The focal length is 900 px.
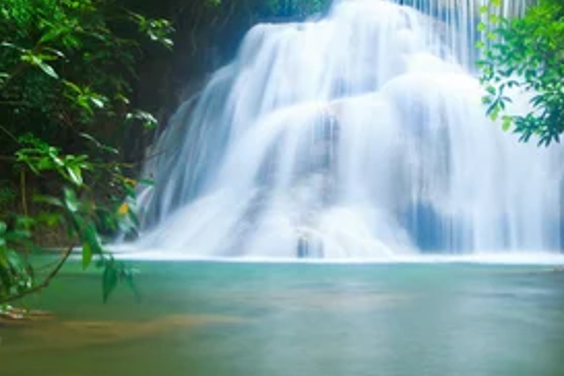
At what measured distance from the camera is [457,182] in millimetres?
15452

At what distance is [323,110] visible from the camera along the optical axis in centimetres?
1670

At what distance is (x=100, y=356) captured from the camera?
17.4 ft

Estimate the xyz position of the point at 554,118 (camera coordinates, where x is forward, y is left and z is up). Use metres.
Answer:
(7.54, -2.31, 0.59)

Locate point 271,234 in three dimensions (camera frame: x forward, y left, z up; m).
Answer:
(14.24, 0.16, -0.73)

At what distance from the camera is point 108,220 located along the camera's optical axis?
215 cm

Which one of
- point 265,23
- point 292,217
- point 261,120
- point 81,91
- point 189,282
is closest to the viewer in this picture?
point 81,91

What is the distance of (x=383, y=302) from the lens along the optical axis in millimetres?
8167

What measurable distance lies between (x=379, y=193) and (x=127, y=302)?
8034mm

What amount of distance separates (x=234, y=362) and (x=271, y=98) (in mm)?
13220

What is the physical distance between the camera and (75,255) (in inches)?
560

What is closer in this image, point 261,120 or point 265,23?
point 261,120

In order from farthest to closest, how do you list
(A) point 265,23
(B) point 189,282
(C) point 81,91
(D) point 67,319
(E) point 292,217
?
(A) point 265,23, (E) point 292,217, (B) point 189,282, (D) point 67,319, (C) point 81,91

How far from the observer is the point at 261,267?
11928mm

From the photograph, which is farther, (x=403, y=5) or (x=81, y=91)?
(x=403, y=5)

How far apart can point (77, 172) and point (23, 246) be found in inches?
8.7

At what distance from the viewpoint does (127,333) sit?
6.20 metres

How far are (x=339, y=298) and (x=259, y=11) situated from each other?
14092 mm

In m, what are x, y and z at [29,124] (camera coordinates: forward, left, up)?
(15.68, 4.37, 1.10)

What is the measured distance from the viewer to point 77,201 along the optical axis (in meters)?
2.04

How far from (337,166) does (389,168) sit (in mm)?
904

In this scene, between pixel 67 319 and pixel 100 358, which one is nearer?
pixel 100 358

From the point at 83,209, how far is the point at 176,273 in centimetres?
895
